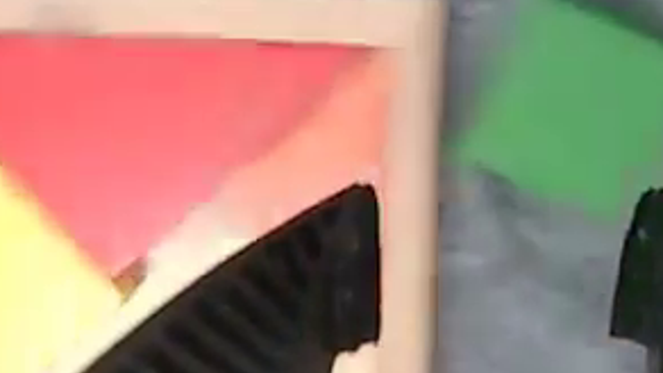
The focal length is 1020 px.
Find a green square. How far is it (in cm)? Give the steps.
Pixel: (586, 101)
Endpoints: (546, 197), (622, 24)
Apparent size = √((622 − 546)² + (197 − 24)²) = 189 px
True size ≈ 3.5 cm
Distance = focal length × true size / apparent size = 1020 × 3.5 / 189 = 18.9 cm
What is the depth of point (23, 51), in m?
0.199
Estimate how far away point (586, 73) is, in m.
0.184
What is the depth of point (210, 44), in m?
0.194
